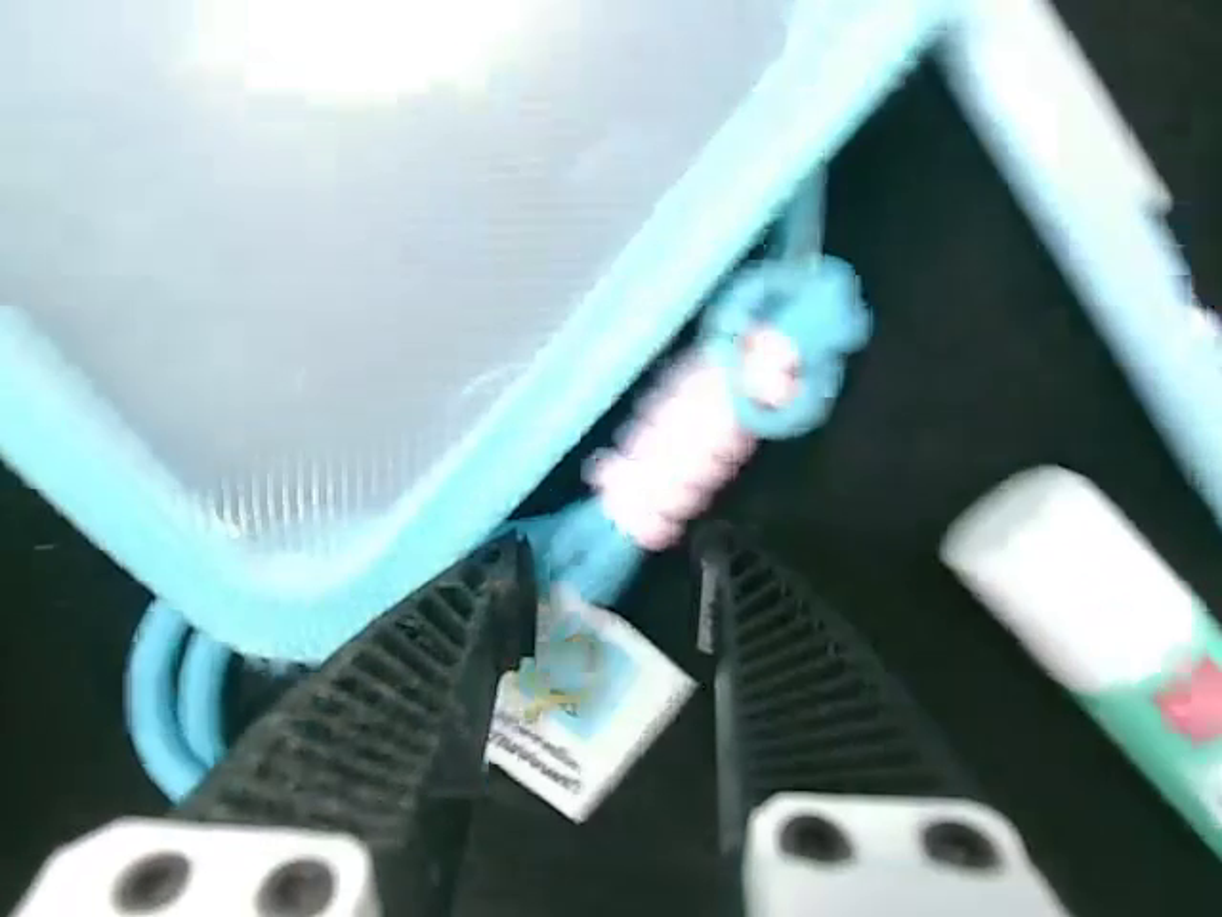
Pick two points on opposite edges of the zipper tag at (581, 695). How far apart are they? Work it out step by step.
Real size ≈ 3.1 cm
Edges: (521, 783), (631, 625)
Apparent size = sqrt((631 - 521)^2 + (783 - 625)^2) = 193 px
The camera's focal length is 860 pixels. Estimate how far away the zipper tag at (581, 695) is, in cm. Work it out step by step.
Depth = focal length * real size / apparent size = 860 * 3.1 / 193 = 13.8 cm
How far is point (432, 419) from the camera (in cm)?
13.4
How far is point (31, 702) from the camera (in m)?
0.147
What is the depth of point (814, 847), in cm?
7.8
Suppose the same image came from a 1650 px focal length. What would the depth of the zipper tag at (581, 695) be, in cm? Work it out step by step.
Depth = focal length * real size / apparent size = 1650 * 3.1 / 193 = 26.5 cm
